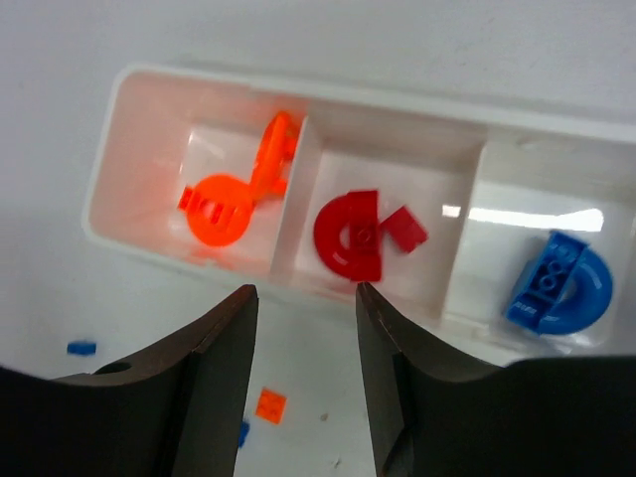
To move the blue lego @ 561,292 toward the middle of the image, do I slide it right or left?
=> Left
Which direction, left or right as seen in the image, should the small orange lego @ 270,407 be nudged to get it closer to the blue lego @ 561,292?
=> Right
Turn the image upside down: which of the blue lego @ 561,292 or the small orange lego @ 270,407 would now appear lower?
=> The blue lego
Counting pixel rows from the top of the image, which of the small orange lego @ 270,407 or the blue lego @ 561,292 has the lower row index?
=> The blue lego
